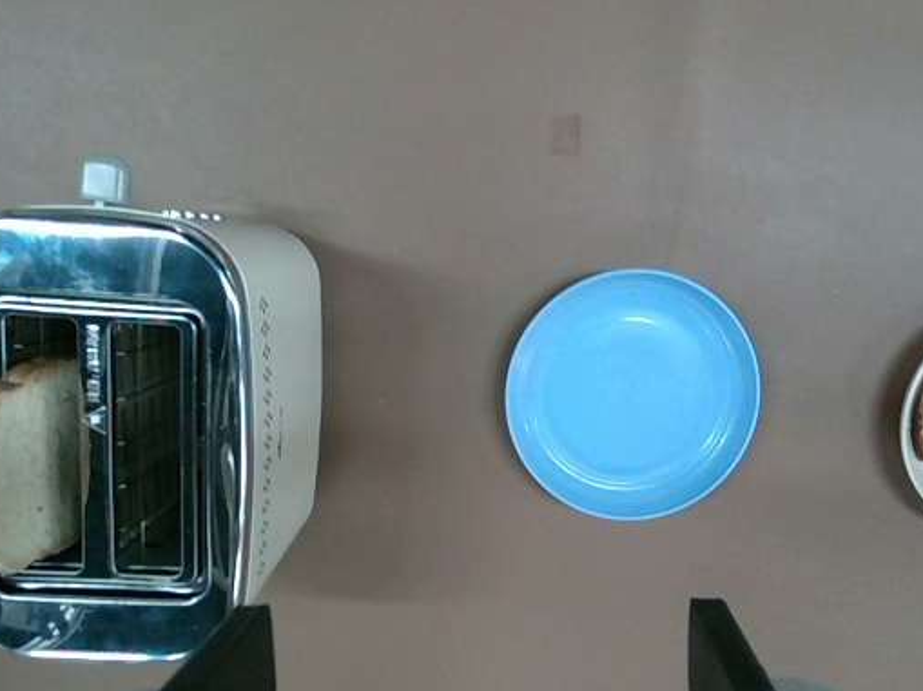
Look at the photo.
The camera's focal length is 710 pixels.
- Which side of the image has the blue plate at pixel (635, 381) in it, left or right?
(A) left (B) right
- (B) right
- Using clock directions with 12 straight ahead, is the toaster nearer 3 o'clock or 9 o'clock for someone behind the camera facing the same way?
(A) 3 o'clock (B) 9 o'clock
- (B) 9 o'clock
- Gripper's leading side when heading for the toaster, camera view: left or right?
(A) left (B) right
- (A) left
